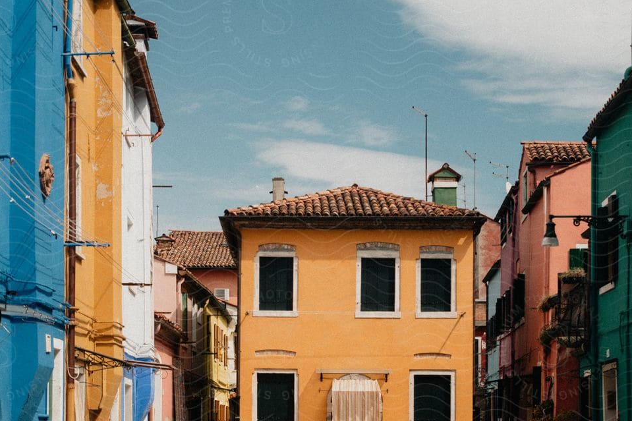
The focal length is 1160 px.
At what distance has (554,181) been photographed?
1015 inches

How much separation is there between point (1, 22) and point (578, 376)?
44.8 ft

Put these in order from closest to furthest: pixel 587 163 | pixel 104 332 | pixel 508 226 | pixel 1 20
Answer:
pixel 1 20 < pixel 104 332 < pixel 587 163 < pixel 508 226

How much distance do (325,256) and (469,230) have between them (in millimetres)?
3369

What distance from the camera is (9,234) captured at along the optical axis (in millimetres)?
12407

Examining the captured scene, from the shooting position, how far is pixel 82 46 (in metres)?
16.6

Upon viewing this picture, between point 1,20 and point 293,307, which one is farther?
point 293,307

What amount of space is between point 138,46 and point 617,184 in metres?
8.98

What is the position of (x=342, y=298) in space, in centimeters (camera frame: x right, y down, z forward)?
(61, 203, 2661)

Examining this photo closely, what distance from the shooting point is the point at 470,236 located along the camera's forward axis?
88.0 ft

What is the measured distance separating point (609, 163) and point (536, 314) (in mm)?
9115

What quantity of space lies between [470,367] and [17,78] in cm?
1598

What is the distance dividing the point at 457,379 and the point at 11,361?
15466 millimetres

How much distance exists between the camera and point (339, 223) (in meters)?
26.7

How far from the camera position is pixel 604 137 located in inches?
785

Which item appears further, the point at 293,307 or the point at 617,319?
the point at 293,307

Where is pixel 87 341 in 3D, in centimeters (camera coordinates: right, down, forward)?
(-334, 192, 1705)

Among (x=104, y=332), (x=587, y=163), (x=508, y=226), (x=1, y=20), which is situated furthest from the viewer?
(x=508, y=226)

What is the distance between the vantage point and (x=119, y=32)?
61.7ft

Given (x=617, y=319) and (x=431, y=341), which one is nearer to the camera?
(x=617, y=319)

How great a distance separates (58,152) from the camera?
48.3 ft

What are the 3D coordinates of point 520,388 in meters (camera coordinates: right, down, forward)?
(5.53, 4.81, 31.16)

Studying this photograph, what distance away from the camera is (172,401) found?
2975cm
